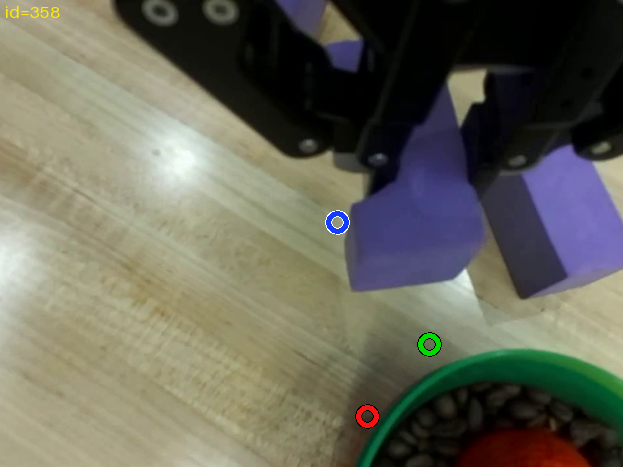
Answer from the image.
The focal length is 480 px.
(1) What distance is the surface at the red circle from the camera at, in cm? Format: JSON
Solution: {"estimate_cm": 21.6}
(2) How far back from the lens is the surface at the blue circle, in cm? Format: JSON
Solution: {"estimate_cm": 24.5}
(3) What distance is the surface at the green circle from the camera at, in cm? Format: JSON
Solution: {"estimate_cm": 22.8}
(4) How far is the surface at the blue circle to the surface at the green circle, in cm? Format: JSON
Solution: {"estimate_cm": 7.5}
